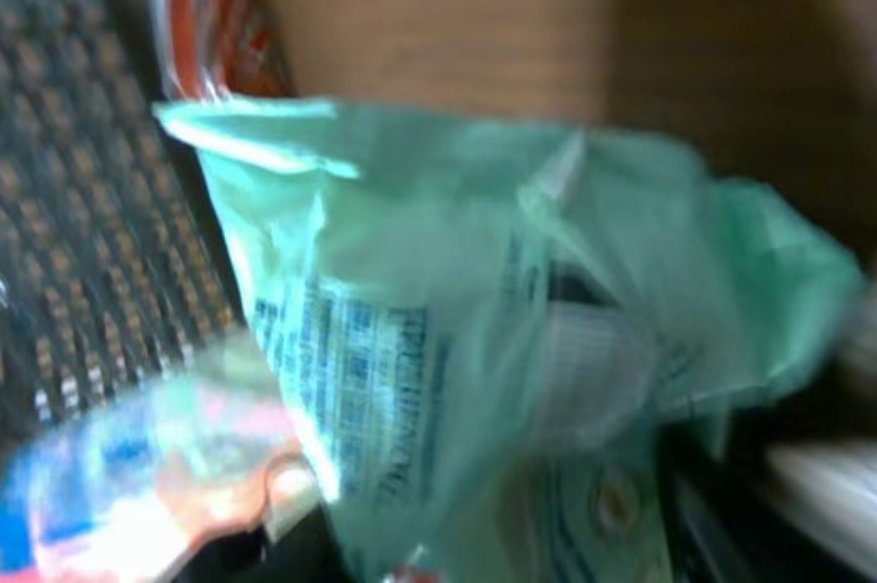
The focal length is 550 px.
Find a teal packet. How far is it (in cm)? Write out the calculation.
Location: (524, 295)
Edge pixels: (257, 338), (825, 350)
Span in pixels = √((825 − 257)² + (350 − 338)²) = 568 px
Physical span ≈ 7.1 cm
Depth = focal length × physical span ÷ span in pixels = 550 × 7.1 ÷ 568 = 6.9 cm
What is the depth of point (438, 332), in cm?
6.4
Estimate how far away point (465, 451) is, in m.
0.064
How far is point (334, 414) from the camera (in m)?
0.064
